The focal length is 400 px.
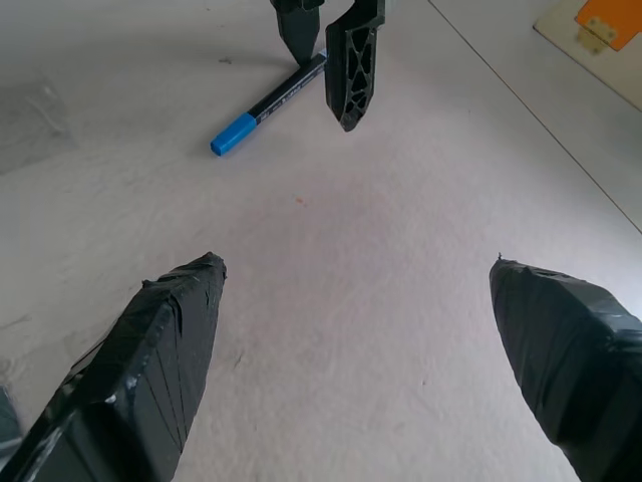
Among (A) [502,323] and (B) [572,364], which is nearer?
(B) [572,364]

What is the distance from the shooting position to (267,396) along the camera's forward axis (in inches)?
7.42

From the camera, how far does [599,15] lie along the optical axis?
317 mm

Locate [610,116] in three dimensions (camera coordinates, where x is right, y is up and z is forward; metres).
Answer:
(0.247, 0.104, 0.327)

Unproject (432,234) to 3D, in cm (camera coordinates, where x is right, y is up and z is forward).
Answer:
(7.3, 0.4, 24.5)

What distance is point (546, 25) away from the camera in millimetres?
348

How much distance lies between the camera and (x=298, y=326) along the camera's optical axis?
206 millimetres

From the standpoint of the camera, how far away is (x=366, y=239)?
0.235 meters

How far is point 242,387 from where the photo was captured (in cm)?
18.8

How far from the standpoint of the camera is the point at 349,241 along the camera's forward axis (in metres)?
0.232

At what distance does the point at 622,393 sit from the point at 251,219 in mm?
191

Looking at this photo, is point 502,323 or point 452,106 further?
point 452,106

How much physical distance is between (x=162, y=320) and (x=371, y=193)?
197 mm

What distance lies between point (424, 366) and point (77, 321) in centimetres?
17.5

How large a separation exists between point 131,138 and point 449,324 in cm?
21.5

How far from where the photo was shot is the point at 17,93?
0.230 m

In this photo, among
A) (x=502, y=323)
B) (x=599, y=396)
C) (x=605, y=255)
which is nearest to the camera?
(x=599, y=396)

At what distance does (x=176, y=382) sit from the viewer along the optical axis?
0.071 m

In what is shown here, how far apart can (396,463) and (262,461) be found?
0.210 feet

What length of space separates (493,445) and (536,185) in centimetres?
17.7

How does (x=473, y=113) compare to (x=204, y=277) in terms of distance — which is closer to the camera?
(x=204, y=277)

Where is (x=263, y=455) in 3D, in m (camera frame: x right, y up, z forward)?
(-0.024, -0.097, 0.177)

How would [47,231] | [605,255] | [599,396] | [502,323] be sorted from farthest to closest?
[605,255] > [47,231] > [502,323] > [599,396]
